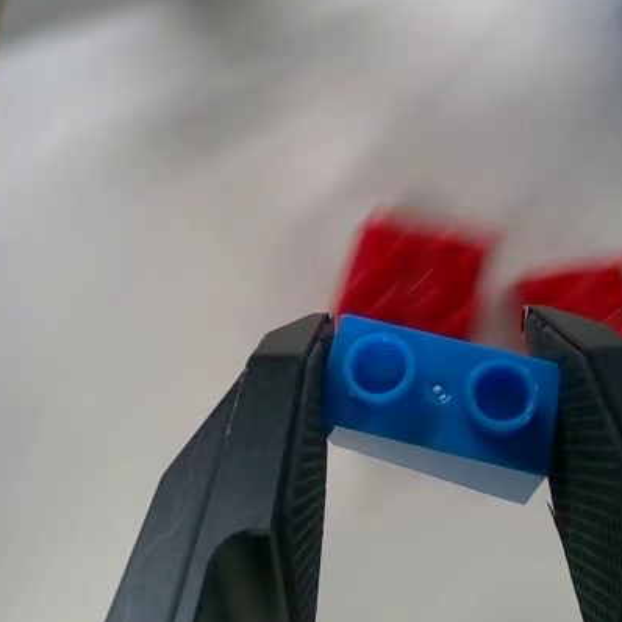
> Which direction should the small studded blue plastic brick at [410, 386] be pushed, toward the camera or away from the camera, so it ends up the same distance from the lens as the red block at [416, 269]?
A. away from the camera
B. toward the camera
A
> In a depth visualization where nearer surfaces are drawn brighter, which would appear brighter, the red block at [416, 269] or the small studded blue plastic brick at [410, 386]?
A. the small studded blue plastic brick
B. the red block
A
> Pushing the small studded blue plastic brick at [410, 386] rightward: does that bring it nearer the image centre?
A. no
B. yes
A
